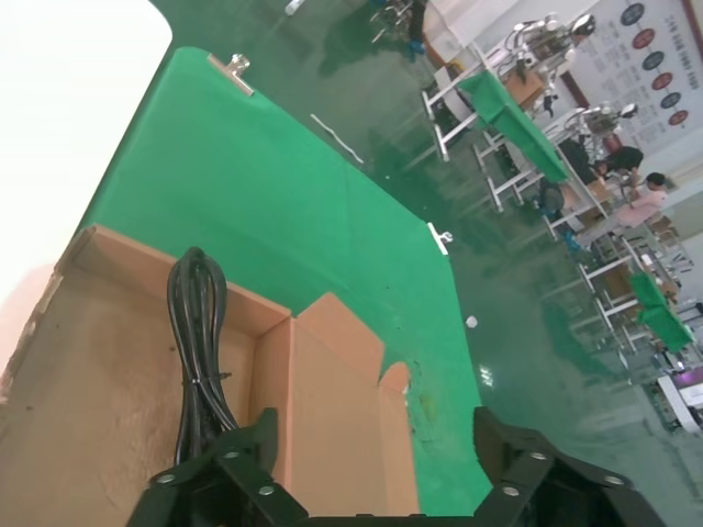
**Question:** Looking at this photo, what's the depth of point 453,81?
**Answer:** approximately 3.92 meters

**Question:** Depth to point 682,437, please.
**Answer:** approximately 3.94 meters

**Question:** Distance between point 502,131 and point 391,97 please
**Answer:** approximately 0.96 meters

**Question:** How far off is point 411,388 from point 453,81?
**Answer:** approximately 3.94 meters

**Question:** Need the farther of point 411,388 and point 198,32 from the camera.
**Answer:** point 198,32

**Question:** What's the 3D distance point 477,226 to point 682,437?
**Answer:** approximately 2.85 meters

